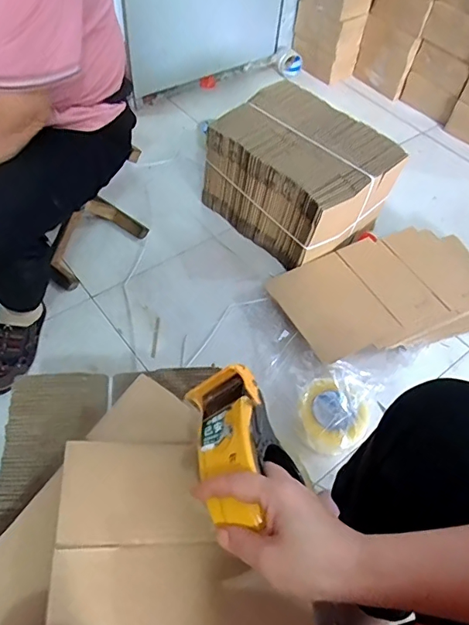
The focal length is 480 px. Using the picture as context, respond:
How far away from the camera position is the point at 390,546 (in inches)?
13.23

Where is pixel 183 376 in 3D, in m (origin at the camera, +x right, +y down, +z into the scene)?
(-0.074, 0.094, 0.697)

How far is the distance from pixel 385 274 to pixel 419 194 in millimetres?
419

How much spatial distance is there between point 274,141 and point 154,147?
47.8cm

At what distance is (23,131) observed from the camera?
0.651 metres

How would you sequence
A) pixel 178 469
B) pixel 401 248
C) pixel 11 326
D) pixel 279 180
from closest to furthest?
pixel 178 469, pixel 11 326, pixel 279 180, pixel 401 248

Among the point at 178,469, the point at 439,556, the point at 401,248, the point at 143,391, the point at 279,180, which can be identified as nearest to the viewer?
the point at 439,556

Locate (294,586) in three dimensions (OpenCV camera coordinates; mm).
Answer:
(42, 192, 334)

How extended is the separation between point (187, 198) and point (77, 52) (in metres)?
0.617

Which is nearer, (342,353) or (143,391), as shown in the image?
(143,391)

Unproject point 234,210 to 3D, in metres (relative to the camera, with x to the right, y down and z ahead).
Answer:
(0.001, -0.253, 1.182)

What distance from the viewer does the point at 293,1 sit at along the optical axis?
1.558 m

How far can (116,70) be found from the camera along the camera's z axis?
85.0 centimetres

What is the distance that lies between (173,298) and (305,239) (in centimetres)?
32.3

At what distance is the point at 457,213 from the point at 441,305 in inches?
17.17

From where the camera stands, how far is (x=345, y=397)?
0.880 m

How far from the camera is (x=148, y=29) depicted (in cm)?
137.4

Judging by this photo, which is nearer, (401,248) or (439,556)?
(439,556)

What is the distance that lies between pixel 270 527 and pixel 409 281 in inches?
32.34

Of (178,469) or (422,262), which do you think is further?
(422,262)

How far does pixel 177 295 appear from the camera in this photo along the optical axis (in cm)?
108.5

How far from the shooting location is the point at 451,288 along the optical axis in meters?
1.049

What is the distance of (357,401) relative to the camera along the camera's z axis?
87.3cm
